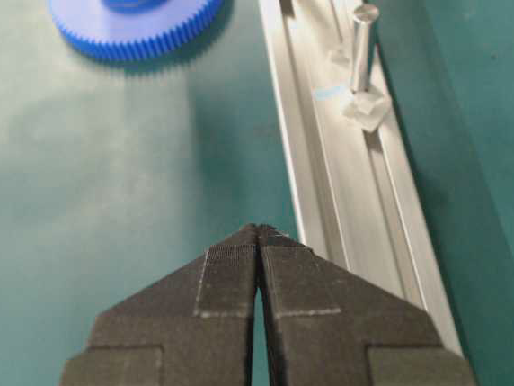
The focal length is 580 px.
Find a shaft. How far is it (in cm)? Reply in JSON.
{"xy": [361, 45], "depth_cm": 27.5}
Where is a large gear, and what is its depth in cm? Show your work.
Pixel: (132, 31)
Endpoints: (59, 30), (202, 30)
Size in pixels = 202 - 59 = 143 px
True size ≈ 9.2 cm
Depth = focal length × true size / size in pixels = 580 × 9.2 / 143 = 37.3 cm
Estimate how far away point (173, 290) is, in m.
0.106
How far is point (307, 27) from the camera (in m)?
0.343
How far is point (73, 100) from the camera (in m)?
0.359
